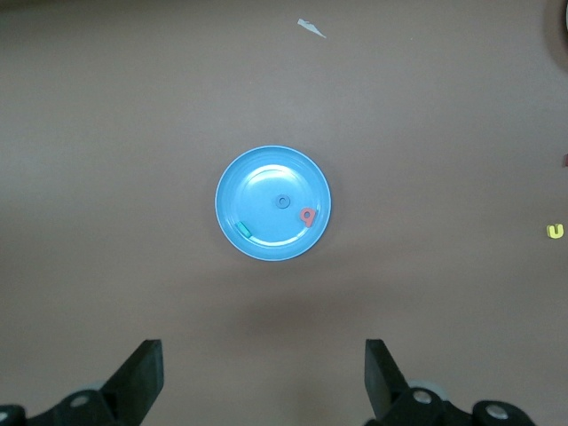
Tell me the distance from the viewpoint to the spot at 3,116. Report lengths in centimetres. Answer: 60.4 cm
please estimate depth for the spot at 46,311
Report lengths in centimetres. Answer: 63.8 cm
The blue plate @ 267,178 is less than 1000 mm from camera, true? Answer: yep
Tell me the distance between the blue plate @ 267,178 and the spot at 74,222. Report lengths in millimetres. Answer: 360 mm
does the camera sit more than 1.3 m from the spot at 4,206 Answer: nope
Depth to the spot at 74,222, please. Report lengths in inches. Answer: 24.4 in
